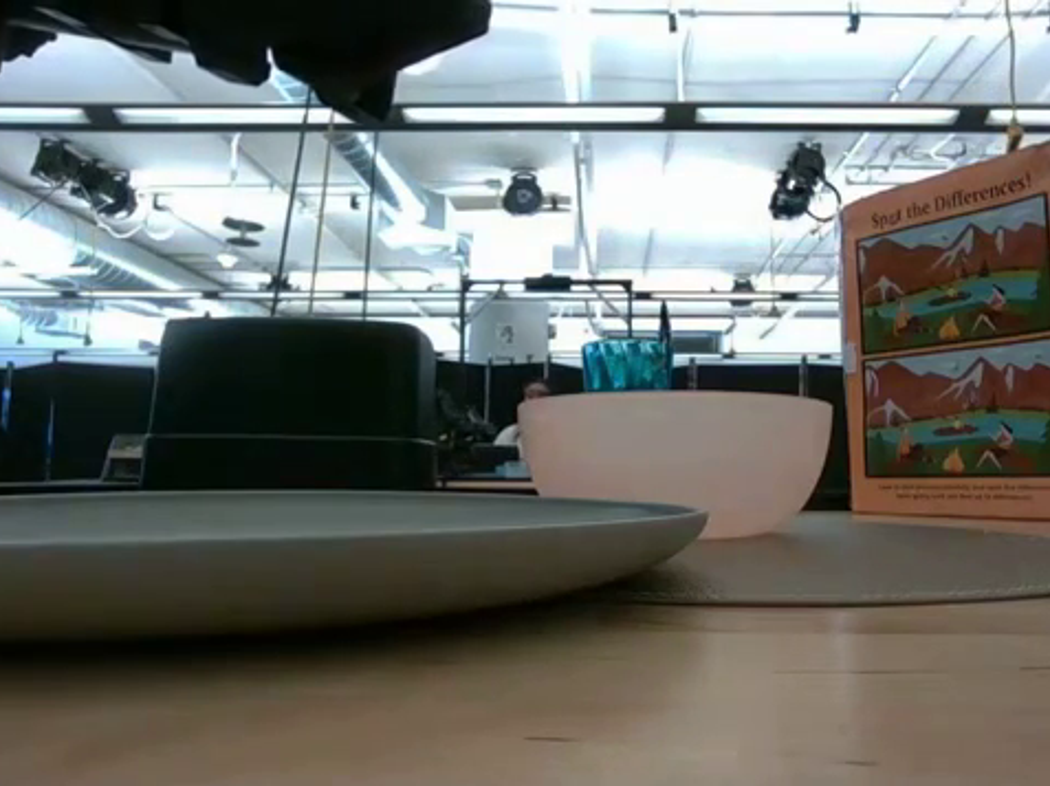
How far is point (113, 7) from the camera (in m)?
0.244
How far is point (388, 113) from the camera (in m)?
0.337
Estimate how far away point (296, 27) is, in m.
0.227
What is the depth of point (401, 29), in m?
0.254
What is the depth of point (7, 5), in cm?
25.9
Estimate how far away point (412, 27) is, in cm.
25.3
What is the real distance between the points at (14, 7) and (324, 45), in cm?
11.0
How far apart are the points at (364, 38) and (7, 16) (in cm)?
13.5
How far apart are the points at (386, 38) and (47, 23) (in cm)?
12.7
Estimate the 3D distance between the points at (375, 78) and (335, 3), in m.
0.053
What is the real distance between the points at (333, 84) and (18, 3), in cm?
10.9
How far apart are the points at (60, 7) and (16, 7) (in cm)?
3.5
